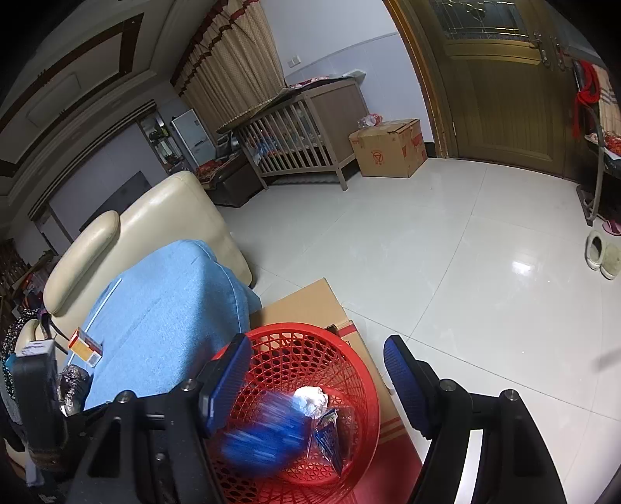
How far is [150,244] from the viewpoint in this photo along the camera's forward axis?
76.1 centimetres

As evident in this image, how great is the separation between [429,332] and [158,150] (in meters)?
5.08

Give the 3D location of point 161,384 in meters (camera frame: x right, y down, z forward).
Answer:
(-0.188, 0.138, 0.226)

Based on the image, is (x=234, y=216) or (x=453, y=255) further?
(x=234, y=216)

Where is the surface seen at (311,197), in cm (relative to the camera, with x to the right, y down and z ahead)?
(-2.3, -63.5, 195.2)

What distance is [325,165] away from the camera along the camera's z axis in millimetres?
1782

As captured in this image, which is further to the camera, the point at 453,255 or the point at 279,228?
the point at 279,228

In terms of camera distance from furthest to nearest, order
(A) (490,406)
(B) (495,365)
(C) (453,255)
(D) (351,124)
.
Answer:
(D) (351,124) → (C) (453,255) → (B) (495,365) → (A) (490,406)

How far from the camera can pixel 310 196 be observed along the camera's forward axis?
1960mm

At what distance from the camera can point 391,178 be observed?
166.1 cm

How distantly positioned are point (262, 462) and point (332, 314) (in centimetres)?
28.3

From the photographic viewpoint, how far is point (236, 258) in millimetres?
1163

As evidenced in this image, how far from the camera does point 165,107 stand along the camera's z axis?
316.4 cm

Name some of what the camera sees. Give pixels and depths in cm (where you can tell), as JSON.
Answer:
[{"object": "cushion", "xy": [162, 310], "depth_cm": 35.1}, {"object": "blue bag", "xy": [259, 446]}, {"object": "crinkled silvery wad", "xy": [310, 399], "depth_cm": 29.1}, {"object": "packet", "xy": [330, 434]}]

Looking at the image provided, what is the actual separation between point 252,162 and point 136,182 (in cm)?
290.9

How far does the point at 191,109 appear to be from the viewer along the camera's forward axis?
10.821 feet

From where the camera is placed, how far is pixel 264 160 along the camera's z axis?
2219 mm

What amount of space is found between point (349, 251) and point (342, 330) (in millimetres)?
897
